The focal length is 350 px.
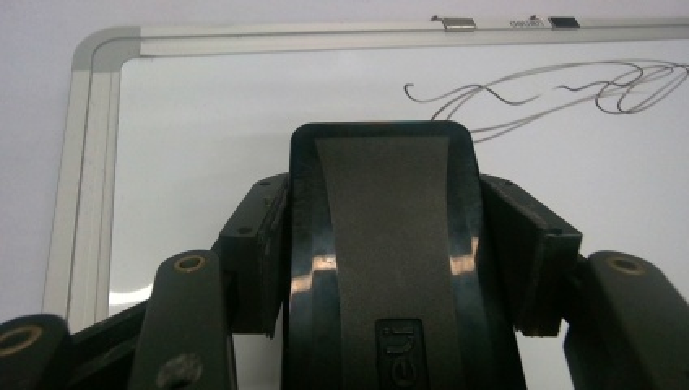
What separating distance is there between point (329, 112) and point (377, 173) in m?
0.079

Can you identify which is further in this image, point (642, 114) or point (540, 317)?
point (642, 114)

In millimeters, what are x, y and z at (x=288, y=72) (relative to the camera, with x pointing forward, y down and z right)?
(163, -57, -26)

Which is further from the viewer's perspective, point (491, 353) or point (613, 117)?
point (613, 117)

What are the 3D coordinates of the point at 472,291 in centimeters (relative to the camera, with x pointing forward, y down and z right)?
(7.5, 2.1, 2.7)

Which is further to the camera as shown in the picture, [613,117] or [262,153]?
[613,117]

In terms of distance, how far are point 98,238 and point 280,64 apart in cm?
10.3

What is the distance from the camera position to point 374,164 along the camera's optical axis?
3.46 inches

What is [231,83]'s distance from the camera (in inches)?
6.11

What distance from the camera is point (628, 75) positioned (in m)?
0.200

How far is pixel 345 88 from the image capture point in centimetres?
16.4

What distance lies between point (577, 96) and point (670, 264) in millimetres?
90

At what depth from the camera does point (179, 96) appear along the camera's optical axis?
0.487ft

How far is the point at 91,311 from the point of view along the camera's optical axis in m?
0.106

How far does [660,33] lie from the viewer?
0.222m

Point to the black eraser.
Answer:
(382, 244)

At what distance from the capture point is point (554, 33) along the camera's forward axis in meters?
0.201

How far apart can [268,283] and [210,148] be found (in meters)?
0.088
